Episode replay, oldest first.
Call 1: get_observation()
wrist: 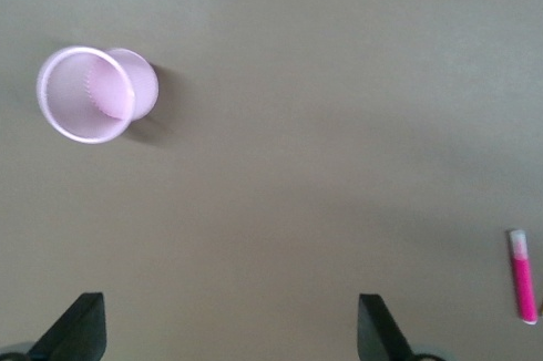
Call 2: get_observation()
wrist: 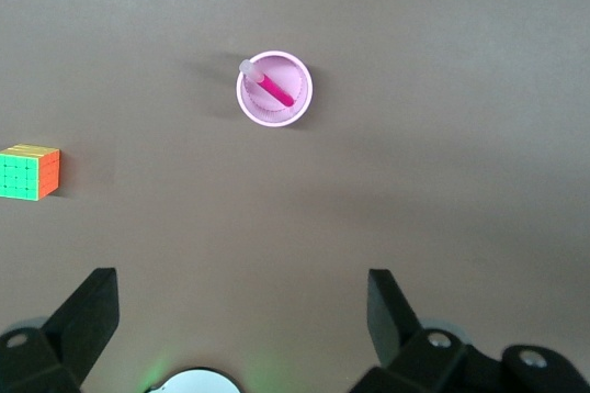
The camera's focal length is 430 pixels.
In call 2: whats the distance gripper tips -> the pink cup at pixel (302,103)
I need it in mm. That's about 365mm.
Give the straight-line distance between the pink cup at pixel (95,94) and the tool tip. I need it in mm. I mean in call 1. It measures 391mm.
